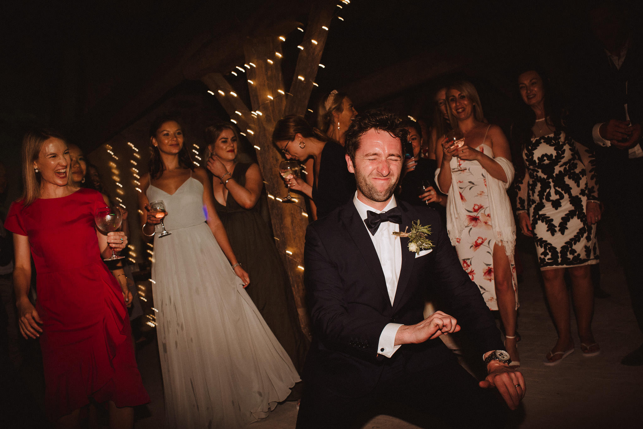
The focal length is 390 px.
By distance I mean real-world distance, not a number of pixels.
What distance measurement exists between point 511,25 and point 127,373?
538 cm

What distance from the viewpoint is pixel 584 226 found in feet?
9.20

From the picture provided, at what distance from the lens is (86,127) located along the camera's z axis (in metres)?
6.14

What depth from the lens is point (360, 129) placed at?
1780 mm

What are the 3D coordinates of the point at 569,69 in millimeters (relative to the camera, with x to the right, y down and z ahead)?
(3046, -1784, 4785)

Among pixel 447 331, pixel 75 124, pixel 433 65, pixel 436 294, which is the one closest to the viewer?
pixel 447 331

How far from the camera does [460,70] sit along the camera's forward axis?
529 cm

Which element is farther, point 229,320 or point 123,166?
point 123,166

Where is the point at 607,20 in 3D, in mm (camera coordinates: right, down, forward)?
(1781, -1208, 2426)

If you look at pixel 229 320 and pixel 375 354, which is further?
pixel 229 320

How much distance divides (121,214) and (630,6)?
340cm

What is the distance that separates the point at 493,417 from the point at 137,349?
14.0 feet

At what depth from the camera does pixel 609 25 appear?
242 cm

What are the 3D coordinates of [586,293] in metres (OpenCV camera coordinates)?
(1.93, 0.58, 2.83)

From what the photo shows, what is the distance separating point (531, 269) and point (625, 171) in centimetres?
395

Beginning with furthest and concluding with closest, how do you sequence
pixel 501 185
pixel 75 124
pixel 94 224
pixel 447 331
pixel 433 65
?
pixel 75 124, pixel 433 65, pixel 501 185, pixel 94 224, pixel 447 331

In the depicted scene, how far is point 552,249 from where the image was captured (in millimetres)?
2842

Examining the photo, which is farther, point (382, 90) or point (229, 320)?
point (382, 90)

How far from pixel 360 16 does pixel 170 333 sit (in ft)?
20.0

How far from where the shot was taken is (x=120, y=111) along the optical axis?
5.44 m

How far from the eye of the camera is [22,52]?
647 centimetres

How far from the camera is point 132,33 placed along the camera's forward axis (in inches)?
271

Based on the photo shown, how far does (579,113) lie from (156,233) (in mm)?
3018
